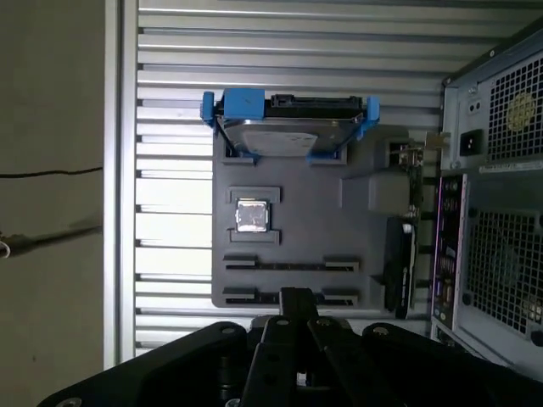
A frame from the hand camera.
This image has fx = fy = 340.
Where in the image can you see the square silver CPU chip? x=252, y=217
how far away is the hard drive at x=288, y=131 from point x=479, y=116 21 cm
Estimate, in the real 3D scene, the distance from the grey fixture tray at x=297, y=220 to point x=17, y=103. 126 cm
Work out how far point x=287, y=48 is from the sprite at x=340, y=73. no sprite in view
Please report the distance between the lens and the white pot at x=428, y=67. white pot not found
